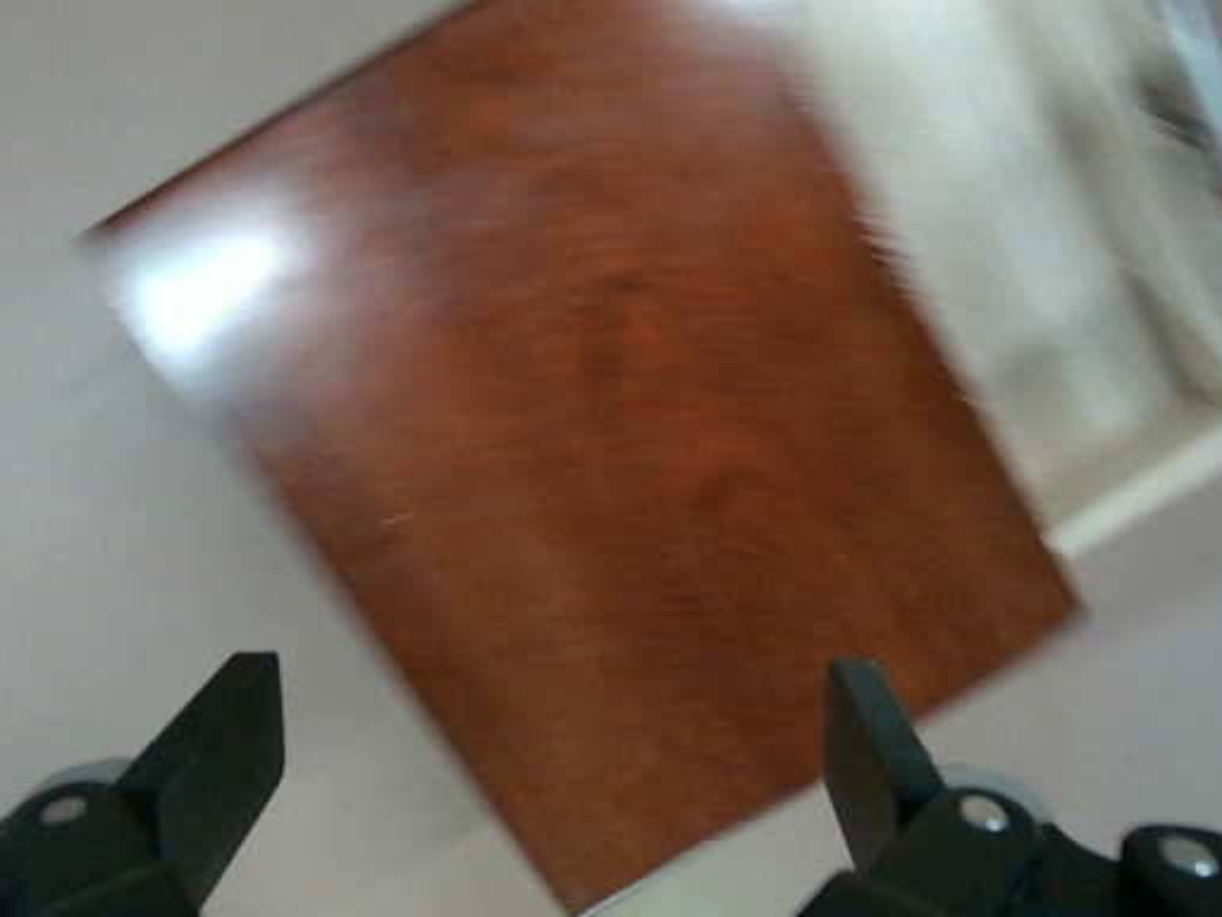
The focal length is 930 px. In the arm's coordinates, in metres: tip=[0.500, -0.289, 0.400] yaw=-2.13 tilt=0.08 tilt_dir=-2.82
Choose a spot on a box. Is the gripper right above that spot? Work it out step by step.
Box: pixel (605, 488)
Where the gripper would land: (553, 446)
Offset right in the picture ≈ 0.019 m
Offset up in the picture ≈ -0.017 m
Picture right, in the arm's axes = (cos(yaw), sin(yaw)) = (cos(-2.13), sin(-2.13)) = (-0.531, -0.848)
Picture up, in the arm's axes = (-sin(yaw), cos(yaw)) = (0.848, -0.531)
Move = offset right * picture right + offset up * picture up = 0.019 * (-0.531, -0.848) + (-0.017) * (0.848, -0.531) = (-0.025, -0.007) m
Goal = tip + move = (0.500, -0.289) + (-0.025, -0.007) = (0.475, -0.296) m
Length of the move = sqrt((-0.025)^2 + (-0.007)^2) = 0.026 m
Lined up (within 0.02 m)? 0.026 >= 0.02, so no
